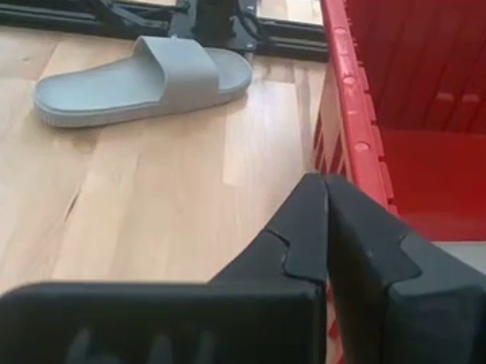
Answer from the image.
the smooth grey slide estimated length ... 25.9 centimeters
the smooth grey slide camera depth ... 50.9 centimeters
